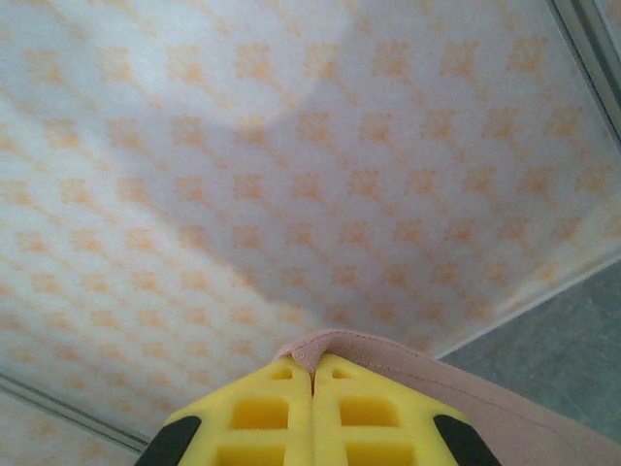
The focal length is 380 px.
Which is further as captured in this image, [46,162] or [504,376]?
[504,376]

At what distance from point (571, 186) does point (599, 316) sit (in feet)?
0.73

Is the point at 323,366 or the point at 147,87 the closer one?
the point at 323,366

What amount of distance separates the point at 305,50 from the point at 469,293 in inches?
20.92

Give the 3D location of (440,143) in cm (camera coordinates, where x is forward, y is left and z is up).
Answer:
(58.2, -19.3, 13.3)

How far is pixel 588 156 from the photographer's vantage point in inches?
23.44

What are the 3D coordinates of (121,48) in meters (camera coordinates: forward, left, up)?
(0.505, 0.259, 0.244)

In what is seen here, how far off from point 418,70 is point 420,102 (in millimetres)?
45

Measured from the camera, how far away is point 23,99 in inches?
21.12

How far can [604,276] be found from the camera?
662 millimetres

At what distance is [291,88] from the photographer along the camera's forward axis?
1.762ft

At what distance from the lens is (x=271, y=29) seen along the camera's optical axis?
0.50 meters

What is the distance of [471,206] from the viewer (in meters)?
0.64

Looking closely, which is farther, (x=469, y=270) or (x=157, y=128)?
(x=469, y=270)

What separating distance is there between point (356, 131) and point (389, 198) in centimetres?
12.8

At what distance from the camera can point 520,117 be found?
563mm

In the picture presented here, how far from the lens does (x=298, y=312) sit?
0.76m

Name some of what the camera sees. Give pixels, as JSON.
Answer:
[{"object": "pink hem", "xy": [408, 364]}]
